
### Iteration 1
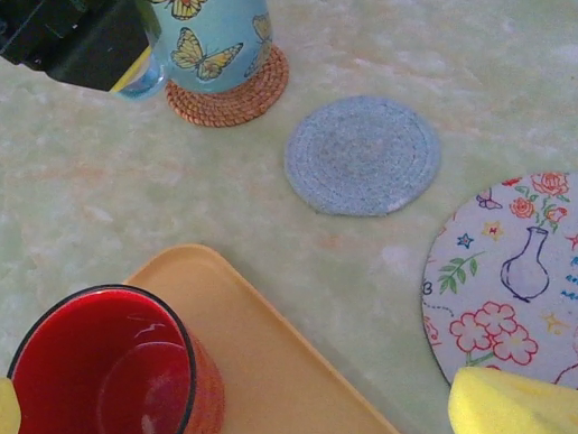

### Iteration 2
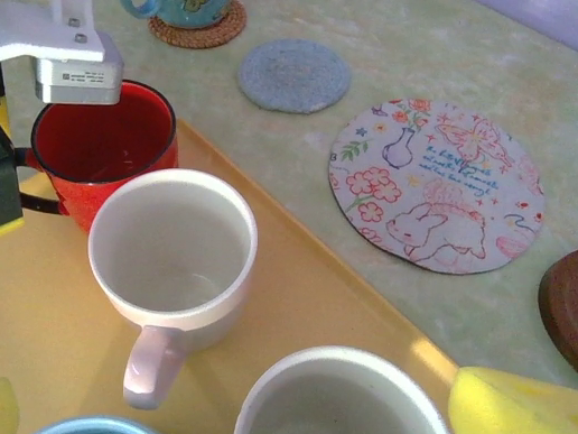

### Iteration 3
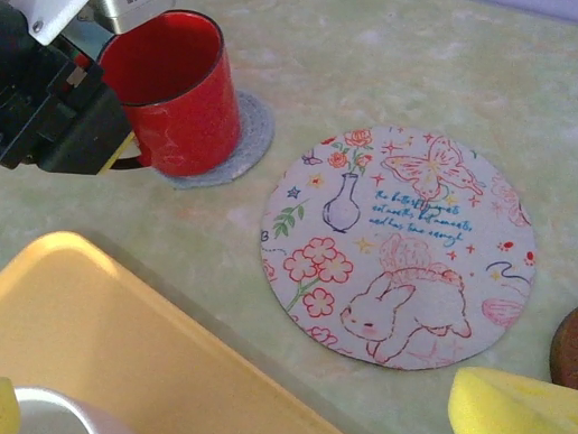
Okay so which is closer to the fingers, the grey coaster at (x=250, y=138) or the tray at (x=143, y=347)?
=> The tray.
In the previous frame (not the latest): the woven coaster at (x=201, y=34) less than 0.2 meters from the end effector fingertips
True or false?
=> False.
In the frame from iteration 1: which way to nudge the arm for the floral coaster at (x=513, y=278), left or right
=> Right.
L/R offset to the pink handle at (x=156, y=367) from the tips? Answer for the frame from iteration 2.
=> Left 0.032 meters.
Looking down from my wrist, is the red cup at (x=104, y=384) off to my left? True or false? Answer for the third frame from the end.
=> True.
